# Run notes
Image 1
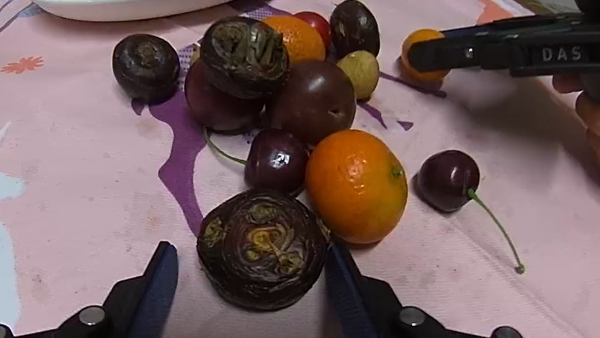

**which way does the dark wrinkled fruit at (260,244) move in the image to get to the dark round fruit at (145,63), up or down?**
up

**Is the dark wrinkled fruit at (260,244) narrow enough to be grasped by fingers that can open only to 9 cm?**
yep

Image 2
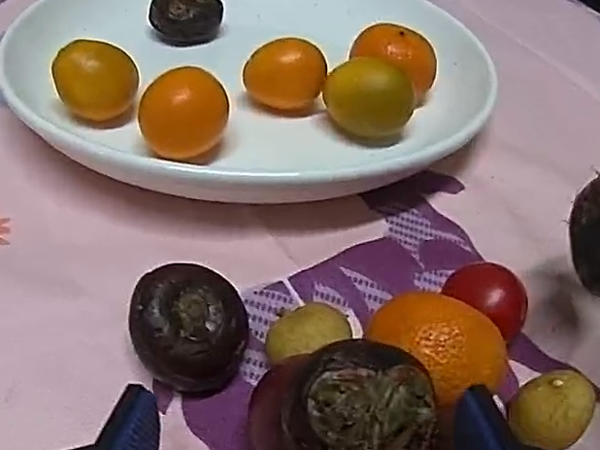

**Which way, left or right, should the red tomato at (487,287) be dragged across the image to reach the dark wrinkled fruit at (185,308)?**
left

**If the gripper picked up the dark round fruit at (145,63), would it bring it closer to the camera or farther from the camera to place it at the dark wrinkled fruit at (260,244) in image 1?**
closer

